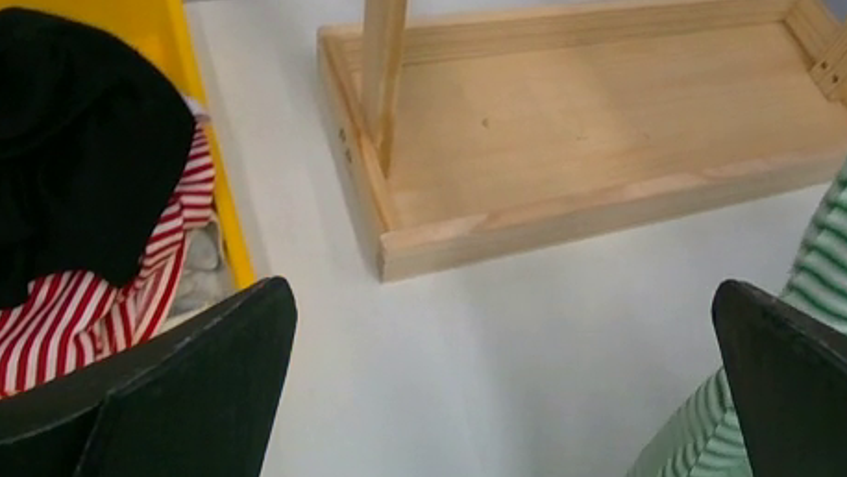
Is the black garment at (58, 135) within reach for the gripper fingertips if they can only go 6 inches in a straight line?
No.

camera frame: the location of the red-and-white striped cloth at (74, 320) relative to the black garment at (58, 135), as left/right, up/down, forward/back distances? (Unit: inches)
Right by 0 inches, down by 4 inches, back by 0 inches.

